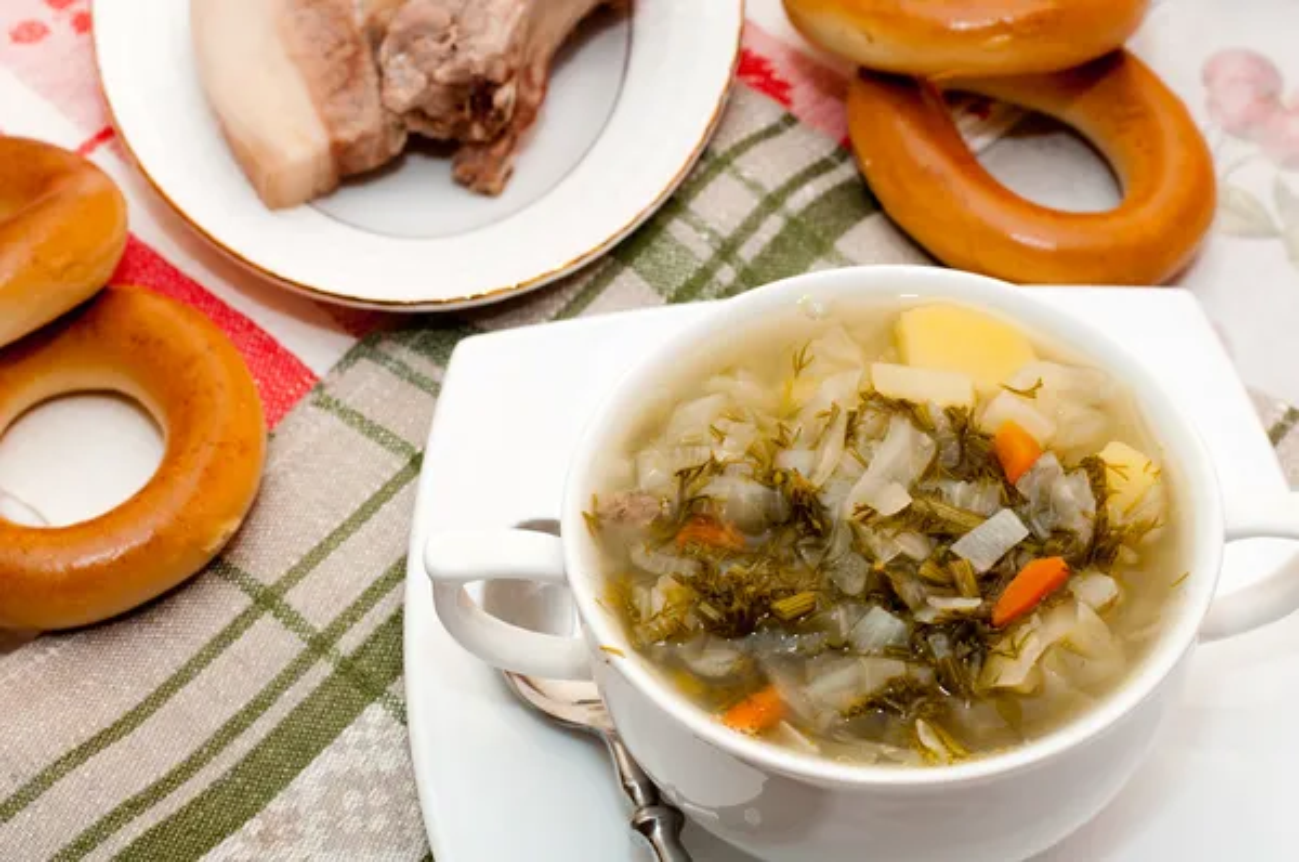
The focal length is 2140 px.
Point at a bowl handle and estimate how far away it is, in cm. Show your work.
Pixel: (486, 627)
Endpoints: (447, 533), (568, 678)
Apparent span = √((568 - 447)² + (678 - 533)²) = 189 px
Actual span ≈ 3.1 cm
Distance = focal length · actual span / apparent span = 2140 · 3.1 / 189 = 35.1 cm
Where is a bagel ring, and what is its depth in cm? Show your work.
Pixel: (1014, 221)
Endpoints: (854, 152), (1213, 196)
Apparent span = √((1213 - 854)² + (196 - 152)²) = 362 px
Actual span ≈ 8.7 cm
Distance = focal length · actual span / apparent span = 2140 · 8.7 / 362 = 51.4 cm
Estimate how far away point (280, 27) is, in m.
0.533
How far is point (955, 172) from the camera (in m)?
0.510
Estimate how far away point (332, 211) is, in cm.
53.1
